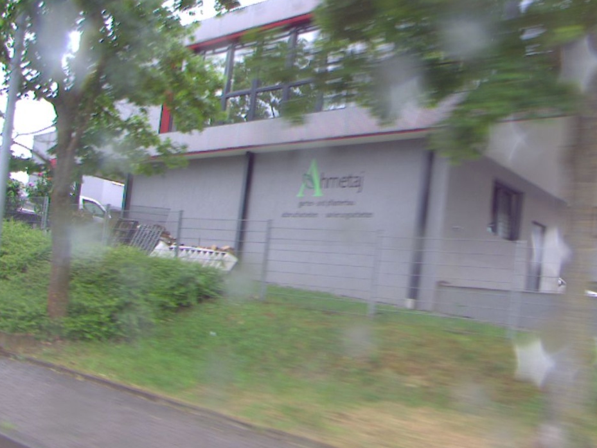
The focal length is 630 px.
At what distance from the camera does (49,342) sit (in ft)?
34.6

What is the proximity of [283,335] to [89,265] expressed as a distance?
4.57 m

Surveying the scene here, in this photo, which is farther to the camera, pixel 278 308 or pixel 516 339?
pixel 278 308

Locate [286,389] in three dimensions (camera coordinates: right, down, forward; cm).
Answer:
(-16, 205, 810)

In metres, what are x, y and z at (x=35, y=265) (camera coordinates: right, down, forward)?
(-5.35, 0.87, 13.94)

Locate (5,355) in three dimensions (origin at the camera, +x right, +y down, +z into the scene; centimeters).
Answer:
(-419, 185, 969)

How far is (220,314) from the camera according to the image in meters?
11.5

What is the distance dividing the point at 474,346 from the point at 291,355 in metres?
2.71

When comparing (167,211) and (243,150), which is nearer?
(243,150)

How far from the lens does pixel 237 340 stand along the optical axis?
33.7 feet

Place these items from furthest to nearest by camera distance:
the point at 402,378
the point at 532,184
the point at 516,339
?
the point at 532,184
the point at 516,339
the point at 402,378

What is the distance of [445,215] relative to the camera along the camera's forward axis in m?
12.9

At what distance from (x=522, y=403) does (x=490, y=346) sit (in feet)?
4.69

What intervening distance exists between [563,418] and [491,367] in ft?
9.55

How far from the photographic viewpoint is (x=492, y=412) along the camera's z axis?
7.10m

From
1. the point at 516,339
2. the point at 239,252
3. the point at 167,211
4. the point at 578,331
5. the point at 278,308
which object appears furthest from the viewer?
the point at 167,211

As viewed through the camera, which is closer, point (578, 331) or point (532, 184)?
point (578, 331)

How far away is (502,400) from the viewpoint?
742cm

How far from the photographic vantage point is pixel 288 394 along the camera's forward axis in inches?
308

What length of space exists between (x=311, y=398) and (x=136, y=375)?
92.3 inches

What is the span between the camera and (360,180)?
576 inches

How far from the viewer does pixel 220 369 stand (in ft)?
29.6

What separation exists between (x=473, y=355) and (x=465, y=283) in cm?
540
